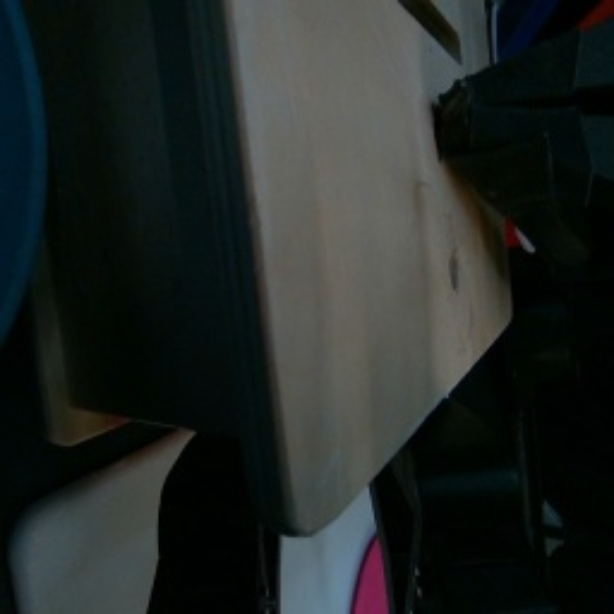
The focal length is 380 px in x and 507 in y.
Query: How far back from the lens is the spot at pixel (63, 478)?
Result: Estimated at 5.0 inches.
